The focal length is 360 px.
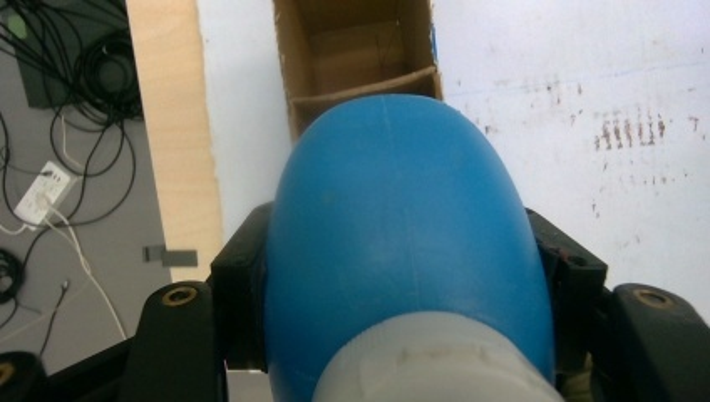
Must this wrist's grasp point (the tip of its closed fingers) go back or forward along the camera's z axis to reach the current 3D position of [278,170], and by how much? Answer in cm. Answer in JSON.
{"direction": "forward", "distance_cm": 29.0}

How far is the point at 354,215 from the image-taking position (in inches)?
2.91

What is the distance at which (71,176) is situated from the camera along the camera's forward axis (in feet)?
3.33

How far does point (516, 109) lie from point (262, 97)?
0.27m

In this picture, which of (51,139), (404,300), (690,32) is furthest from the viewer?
(51,139)

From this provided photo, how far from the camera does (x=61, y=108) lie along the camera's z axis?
0.99m

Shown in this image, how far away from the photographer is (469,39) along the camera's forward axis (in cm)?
38.1

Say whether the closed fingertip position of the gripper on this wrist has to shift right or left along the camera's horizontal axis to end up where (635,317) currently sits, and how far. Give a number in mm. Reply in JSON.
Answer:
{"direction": "right", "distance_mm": 38}

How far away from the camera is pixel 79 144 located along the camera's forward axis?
1002mm

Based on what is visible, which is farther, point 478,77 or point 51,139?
point 51,139

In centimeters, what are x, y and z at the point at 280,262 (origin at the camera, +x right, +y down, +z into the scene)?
(-1.6, 1.3, 7.8)

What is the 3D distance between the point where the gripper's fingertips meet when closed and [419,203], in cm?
3.9

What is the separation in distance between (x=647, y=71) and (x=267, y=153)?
0.41 metres

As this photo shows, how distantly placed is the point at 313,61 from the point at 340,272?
0.36m

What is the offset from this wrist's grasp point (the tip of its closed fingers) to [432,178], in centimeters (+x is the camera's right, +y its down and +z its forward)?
(0.6, -1.1, -3.6)

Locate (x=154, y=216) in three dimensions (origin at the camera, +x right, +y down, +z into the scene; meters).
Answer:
(-0.558, 0.045, 1.014)

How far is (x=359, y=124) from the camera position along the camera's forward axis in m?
0.09

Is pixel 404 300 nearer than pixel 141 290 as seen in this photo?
Yes

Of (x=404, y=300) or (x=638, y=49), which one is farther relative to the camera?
(x=638, y=49)

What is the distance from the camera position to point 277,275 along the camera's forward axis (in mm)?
77

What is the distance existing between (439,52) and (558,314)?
36.0 cm

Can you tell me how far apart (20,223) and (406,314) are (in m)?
1.38

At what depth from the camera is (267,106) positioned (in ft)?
1.30

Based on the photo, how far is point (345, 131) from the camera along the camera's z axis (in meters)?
0.09

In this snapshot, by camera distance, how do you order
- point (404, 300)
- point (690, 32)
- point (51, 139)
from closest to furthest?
point (404, 300), point (690, 32), point (51, 139)

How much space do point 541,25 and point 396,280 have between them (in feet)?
1.35

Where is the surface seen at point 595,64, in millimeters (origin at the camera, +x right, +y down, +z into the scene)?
(253, -143, 377)
